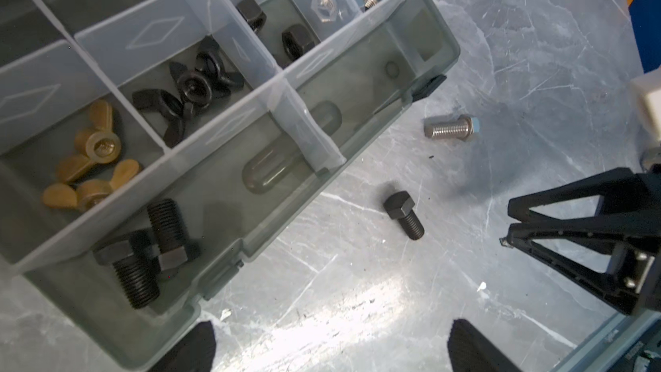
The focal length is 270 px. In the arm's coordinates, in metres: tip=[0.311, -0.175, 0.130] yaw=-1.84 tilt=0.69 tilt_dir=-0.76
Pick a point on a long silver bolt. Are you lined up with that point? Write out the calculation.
Long silver bolt: pixel (461, 128)
Going straight down, the gripper lands at: (274, 275)
Error right in the image ~ 0.175 m
Error up in the image ~ 0.120 m
Image right, in the arm's axes = (cos(yaw), sin(yaw)) = (cos(-1.84), sin(-1.84)) = (-0.266, -0.964)
Image up, in the arm's axes = (-sin(yaw), cos(yaw)) = (0.964, -0.266)
Move = error right * image right + error up * image up = 0.175 * (-0.266, -0.964) + 0.120 * (0.964, -0.266) = (0.069, -0.201) m
Target = tip + move = (0.311, -0.175) + (0.069, -0.201) = (0.380, -0.376) m
Distance to move = sqrt(0.069**2 + (-0.201)**2) = 0.213 m
Lined up (within 0.02 m)? 0.213 >= 0.02, so no
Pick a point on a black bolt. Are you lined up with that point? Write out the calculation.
Black bolt: pixel (400, 205)
Going straight down, the gripper lands at: (274, 275)
Error right in the image ~ 0.099 m
Error up in the image ~ 0.050 m
Image right, in the arm's axes = (cos(yaw), sin(yaw)) = (cos(-1.84), sin(-1.84)) = (-0.266, -0.964)
Image up, in the arm's axes = (-sin(yaw), cos(yaw)) = (0.964, -0.266)
Move = error right * image right + error up * image up = 0.099 * (-0.266, -0.964) + 0.050 * (0.964, -0.266) = (0.022, -0.109) m
Target = tip + move = (0.311, -0.175) + (0.022, -0.109) = (0.333, -0.284) m
Distance to move = sqrt(0.022**2 + (-0.109)**2) = 0.111 m
Lined up (within 0.02 m)? 0.111 >= 0.02, so no
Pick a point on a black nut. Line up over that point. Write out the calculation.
Black nut: pixel (299, 44)
Going straight down, the gripper lands at: (274, 275)
Error right in the image ~ 0.010 m
Error up in the image ~ 0.158 m
Image right, in the arm's axes = (cos(yaw), sin(yaw)) = (cos(-1.84), sin(-1.84)) = (-0.266, -0.964)
Image up, in the arm's axes = (-sin(yaw), cos(yaw)) = (0.964, -0.266)
Move = error right * image right + error up * image up = 0.010 * (-0.266, -0.964) + 0.158 * (0.964, -0.266) = (0.150, -0.052) m
Target = tip + move = (0.311, -0.175) + (0.150, -0.052) = (0.461, -0.227) m
Distance to move = sqrt(0.150**2 + (-0.052)**2) = 0.159 m
Lined up before moving (within 0.02 m)? 0.159 >= 0.02, so no
